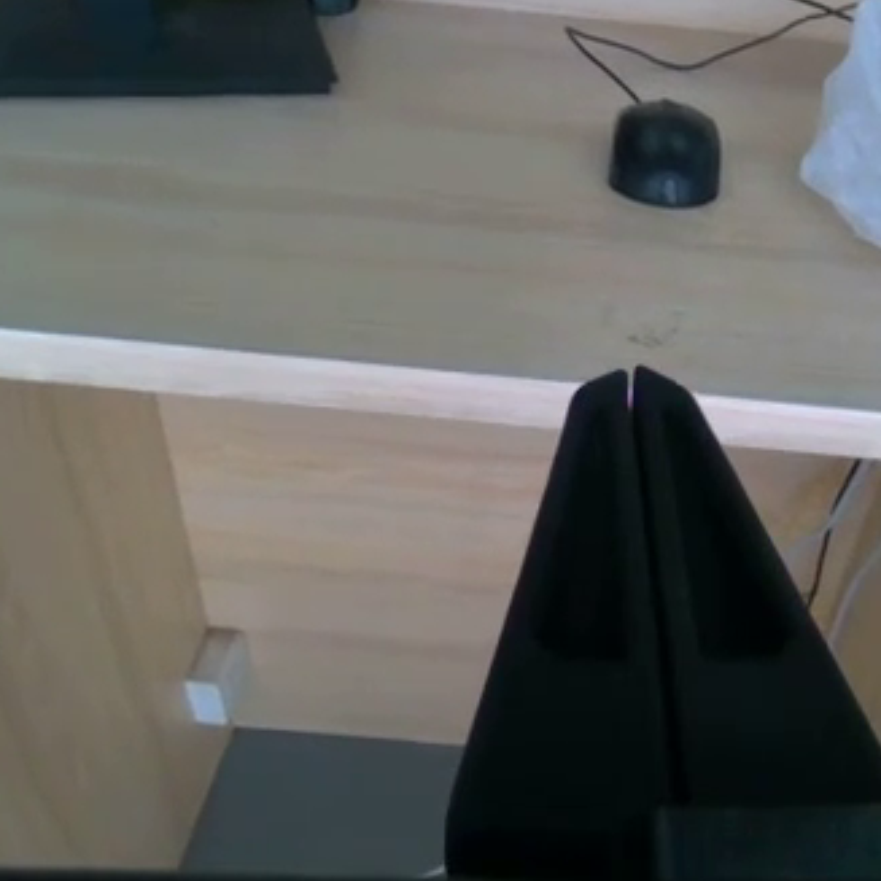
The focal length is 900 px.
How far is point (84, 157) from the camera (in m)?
0.388
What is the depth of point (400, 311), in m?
0.305
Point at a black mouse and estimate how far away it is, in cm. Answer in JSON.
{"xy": [666, 149], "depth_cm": 38.9}
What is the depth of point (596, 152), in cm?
43.4
